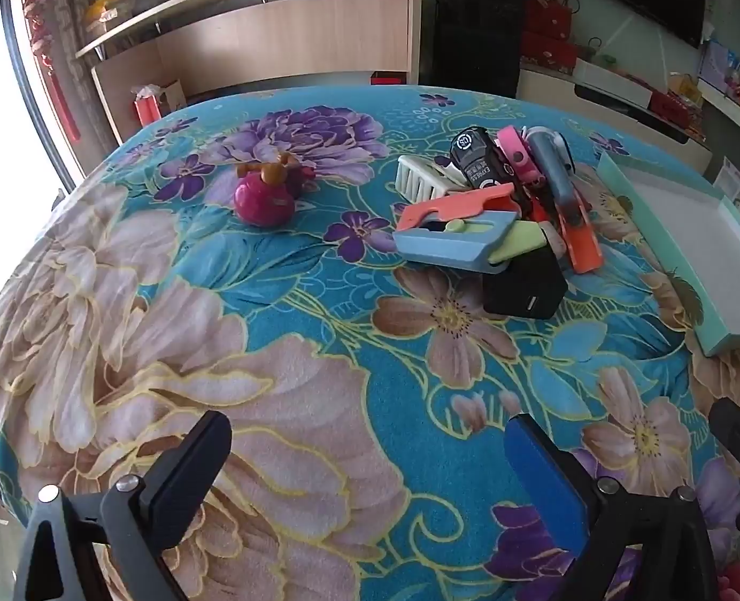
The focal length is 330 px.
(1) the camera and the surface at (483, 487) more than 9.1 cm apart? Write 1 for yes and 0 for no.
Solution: 1
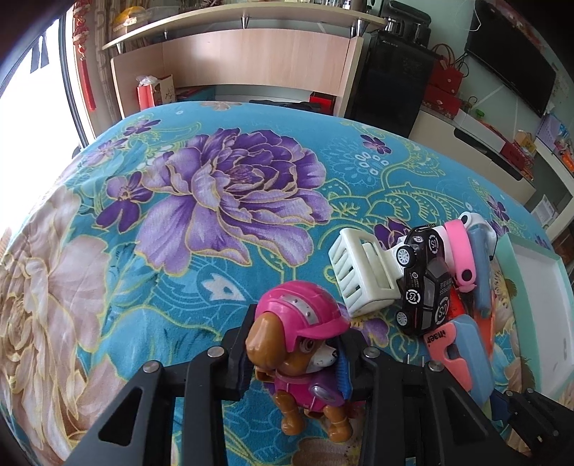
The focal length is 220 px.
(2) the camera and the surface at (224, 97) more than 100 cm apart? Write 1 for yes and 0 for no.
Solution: 1
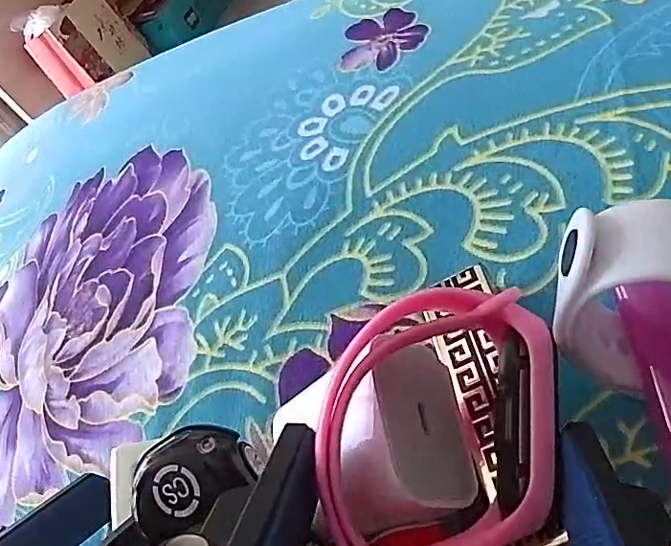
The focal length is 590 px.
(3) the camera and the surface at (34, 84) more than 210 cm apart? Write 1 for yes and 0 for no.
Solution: 0
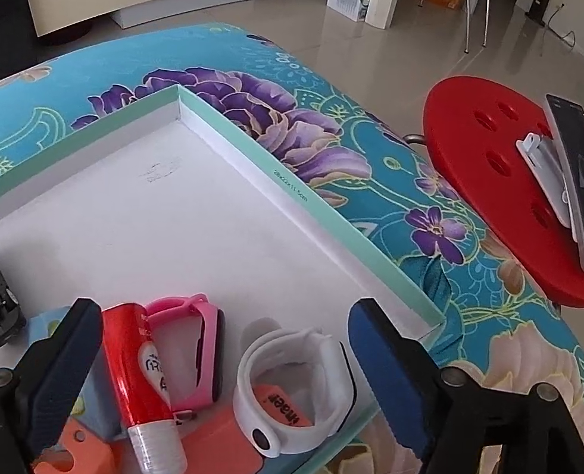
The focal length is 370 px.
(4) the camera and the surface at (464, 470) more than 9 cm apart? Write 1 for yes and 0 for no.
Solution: 0
